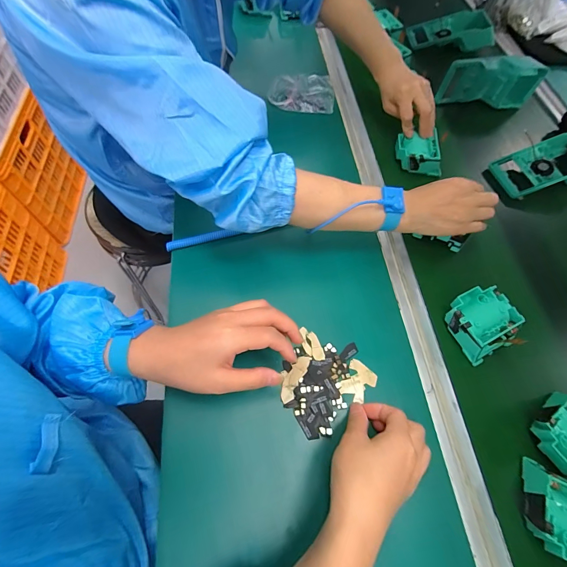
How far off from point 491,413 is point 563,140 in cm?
50.8

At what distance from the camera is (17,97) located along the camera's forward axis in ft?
3.358

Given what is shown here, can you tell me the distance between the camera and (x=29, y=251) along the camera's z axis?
1031 millimetres

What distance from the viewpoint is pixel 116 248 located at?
0.740 meters

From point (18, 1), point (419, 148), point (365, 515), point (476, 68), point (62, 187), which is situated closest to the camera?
point (365, 515)

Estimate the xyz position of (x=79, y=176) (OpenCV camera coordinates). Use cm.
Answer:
(-90.5, -47.6, 141.1)

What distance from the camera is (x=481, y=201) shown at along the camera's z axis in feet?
1.311

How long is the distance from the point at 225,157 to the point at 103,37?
0.142 m

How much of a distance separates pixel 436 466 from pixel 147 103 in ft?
1.593

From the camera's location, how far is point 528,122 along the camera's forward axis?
0.660 metres

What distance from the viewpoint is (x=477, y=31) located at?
0.724m

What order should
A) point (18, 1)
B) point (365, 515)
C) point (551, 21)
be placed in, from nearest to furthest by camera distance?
point (365, 515) < point (18, 1) < point (551, 21)

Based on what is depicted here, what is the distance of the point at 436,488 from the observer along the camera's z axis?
34.5 centimetres

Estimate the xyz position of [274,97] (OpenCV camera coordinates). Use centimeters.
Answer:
(-1.7, -35.6, 61.1)

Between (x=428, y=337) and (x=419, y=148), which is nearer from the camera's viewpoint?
(x=428, y=337)

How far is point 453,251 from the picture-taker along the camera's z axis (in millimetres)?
479

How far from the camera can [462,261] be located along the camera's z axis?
480 mm

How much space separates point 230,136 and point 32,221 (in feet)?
3.602

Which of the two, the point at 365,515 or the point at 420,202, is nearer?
the point at 365,515

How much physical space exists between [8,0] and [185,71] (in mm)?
189

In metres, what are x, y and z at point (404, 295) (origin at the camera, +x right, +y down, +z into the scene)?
(0.166, 0.017, 0.437)

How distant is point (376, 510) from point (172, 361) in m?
0.209

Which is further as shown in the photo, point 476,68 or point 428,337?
point 476,68
